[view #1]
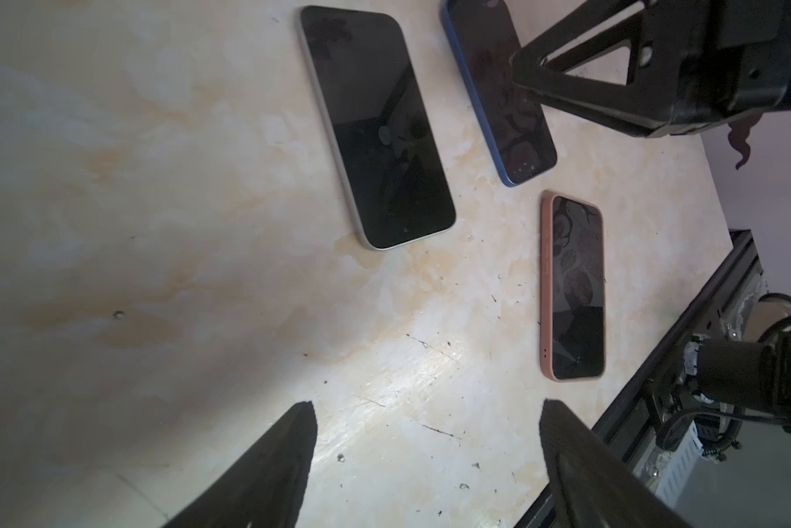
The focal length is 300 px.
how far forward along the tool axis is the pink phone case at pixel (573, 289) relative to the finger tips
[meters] It's 0.159 metres.
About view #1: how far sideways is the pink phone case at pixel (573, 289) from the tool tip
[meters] For the pink phone case at pixel (573, 289): 0.134 metres right.
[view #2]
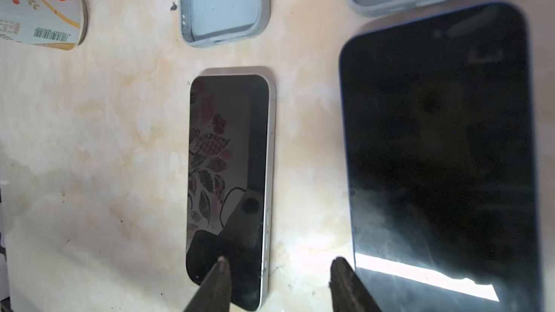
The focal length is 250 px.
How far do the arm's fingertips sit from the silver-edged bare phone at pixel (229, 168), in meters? The fingertips are 0.088 metres from the silver-edged bare phone at pixel (229, 168).
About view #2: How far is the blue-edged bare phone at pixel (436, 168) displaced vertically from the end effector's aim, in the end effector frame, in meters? Roughly 0.026 metres up.
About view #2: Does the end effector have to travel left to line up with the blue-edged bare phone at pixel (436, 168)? No.
